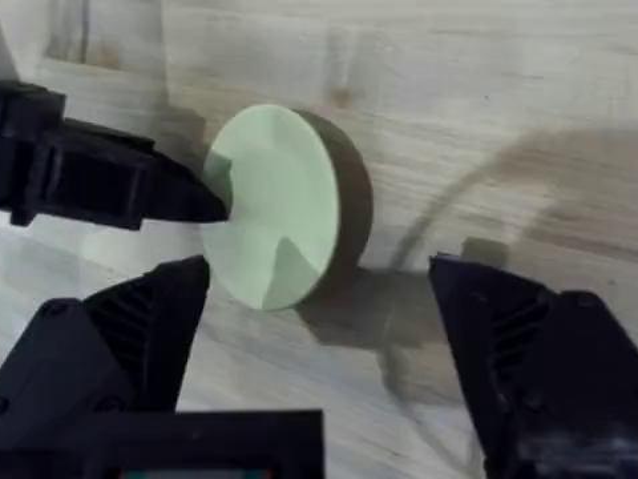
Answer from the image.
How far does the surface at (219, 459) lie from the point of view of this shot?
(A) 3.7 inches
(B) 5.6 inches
A
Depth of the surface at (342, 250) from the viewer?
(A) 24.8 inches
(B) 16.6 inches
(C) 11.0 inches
C
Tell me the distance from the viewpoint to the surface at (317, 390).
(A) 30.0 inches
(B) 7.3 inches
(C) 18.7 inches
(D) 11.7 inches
D
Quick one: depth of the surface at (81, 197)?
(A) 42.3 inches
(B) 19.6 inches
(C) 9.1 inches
C
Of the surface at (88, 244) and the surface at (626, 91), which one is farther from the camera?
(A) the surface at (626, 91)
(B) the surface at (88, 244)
B
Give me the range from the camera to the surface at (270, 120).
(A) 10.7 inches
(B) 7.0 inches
A
